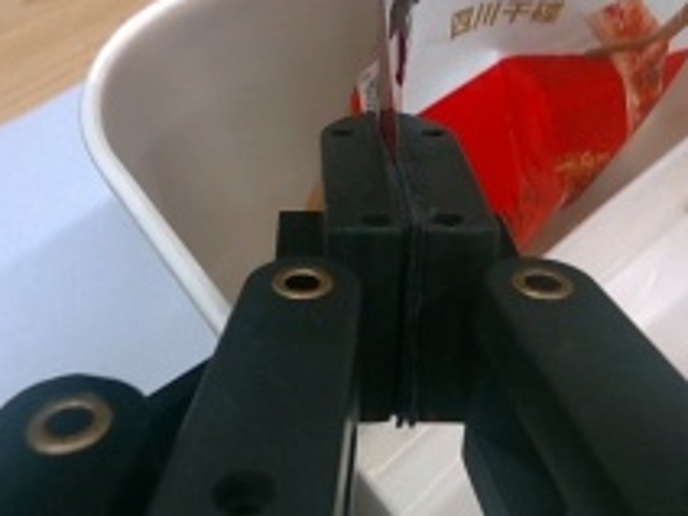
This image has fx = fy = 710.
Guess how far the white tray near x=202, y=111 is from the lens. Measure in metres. 0.139 metres
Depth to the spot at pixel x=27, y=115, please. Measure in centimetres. 23.0 centimetres
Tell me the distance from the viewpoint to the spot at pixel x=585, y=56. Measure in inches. 6.0 inches
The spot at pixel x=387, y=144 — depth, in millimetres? 105 millimetres
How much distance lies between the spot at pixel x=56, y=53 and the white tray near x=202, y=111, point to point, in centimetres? 16.4 centimetres
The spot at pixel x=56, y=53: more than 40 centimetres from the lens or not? No
